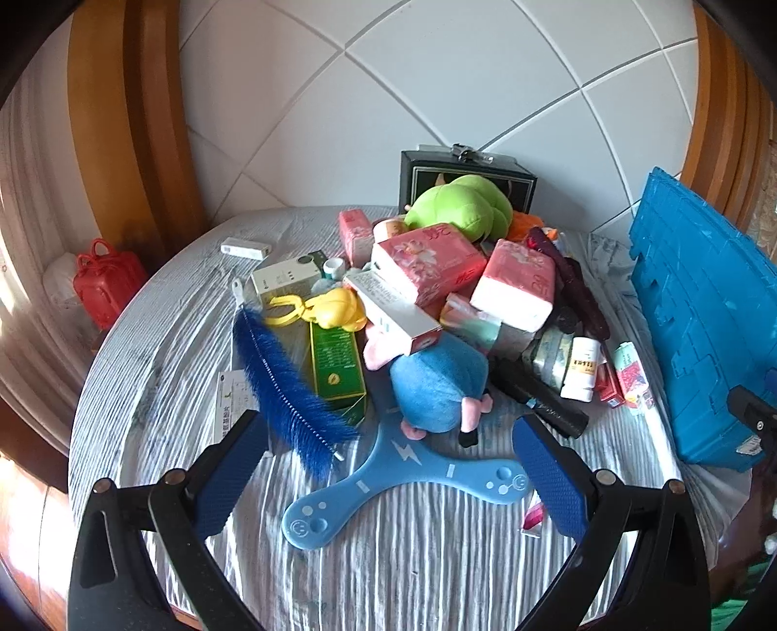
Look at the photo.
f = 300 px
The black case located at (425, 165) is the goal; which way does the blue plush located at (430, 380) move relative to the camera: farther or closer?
Farther
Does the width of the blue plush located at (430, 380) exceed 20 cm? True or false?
False
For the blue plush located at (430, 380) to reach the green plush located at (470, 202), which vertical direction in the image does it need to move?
Up
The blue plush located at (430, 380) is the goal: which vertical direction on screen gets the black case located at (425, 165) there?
Down
